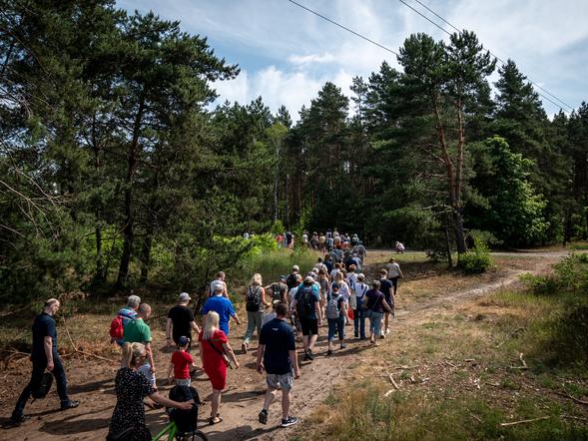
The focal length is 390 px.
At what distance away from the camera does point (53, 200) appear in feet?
31.0

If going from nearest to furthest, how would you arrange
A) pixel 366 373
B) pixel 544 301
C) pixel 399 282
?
pixel 366 373 < pixel 544 301 < pixel 399 282

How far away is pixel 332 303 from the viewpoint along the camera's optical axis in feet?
32.4

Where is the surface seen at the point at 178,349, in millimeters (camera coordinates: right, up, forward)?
(-1698, -1892, 5694)

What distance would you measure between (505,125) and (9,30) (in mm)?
33782

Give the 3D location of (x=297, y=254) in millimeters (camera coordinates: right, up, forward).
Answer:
(218, -2005, 22876)

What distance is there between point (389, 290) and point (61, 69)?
410 inches

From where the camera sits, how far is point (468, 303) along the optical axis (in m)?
14.7

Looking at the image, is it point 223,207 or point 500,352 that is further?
point 223,207

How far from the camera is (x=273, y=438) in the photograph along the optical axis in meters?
5.79

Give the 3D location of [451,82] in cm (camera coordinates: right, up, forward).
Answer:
(897, 788, 2264)

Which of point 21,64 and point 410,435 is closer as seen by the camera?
point 410,435

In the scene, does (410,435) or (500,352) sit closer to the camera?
(410,435)

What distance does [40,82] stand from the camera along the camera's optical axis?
32.4 feet

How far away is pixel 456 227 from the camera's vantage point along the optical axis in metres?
23.7

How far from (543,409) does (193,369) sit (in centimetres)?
644

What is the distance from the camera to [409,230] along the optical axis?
74.4 feet

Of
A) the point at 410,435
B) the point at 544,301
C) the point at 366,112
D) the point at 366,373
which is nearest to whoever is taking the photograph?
the point at 410,435

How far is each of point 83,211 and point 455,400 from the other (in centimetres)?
1011

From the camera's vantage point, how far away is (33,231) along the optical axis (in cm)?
898

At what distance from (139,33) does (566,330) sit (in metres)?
17.7

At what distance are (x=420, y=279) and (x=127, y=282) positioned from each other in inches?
564

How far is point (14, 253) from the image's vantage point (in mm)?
8789
